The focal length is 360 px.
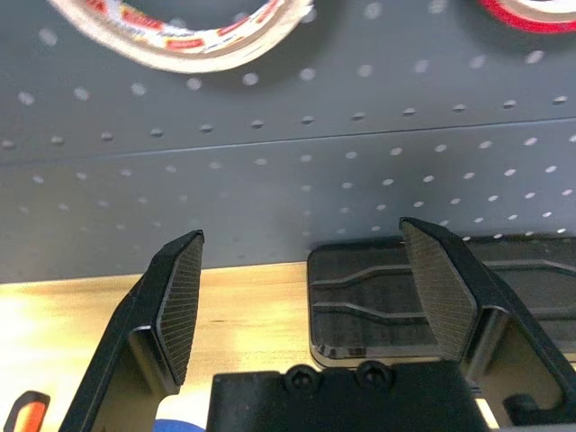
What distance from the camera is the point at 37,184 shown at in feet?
0.752

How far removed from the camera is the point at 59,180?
22.8 centimetres

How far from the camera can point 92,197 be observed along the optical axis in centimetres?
24.3

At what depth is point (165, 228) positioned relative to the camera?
0.275 meters

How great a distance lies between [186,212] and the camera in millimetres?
263

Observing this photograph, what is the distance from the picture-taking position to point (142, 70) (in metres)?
0.177

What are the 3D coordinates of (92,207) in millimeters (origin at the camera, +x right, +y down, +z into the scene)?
(-136, -5, 251)

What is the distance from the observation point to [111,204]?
251mm

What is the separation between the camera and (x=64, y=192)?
0.778ft

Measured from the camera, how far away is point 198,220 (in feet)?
0.895
